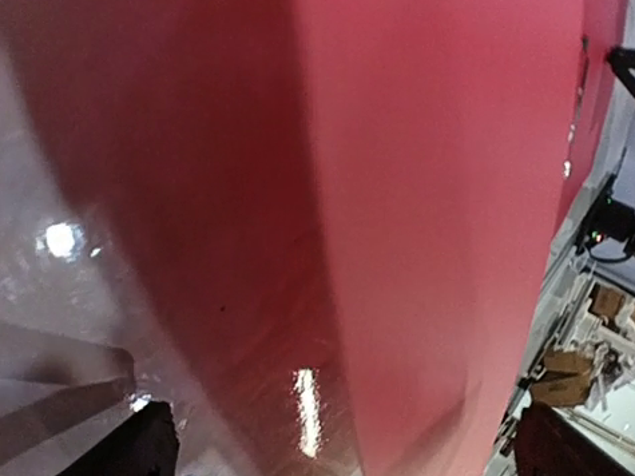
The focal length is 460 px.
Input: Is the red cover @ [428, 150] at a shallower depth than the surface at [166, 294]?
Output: Nope
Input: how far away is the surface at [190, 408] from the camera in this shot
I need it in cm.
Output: The surface at [190, 408] sits about 12.3 cm away.
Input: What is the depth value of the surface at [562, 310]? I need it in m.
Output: Depth: 0.945 m.
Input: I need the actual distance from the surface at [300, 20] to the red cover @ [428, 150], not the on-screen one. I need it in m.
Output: Roughly 0.079 m.
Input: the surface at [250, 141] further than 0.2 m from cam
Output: Nope
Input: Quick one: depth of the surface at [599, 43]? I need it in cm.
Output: About 27.8 cm from the camera.
